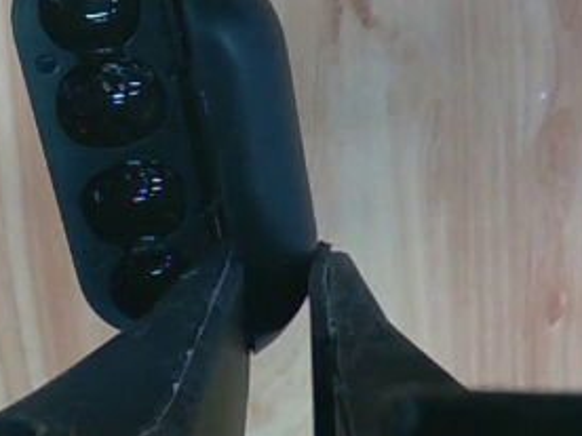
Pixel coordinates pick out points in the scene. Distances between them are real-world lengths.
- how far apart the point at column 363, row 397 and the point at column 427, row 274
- 168 mm.
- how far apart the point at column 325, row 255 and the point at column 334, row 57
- 96 mm.
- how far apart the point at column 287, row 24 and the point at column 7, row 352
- 103 mm.
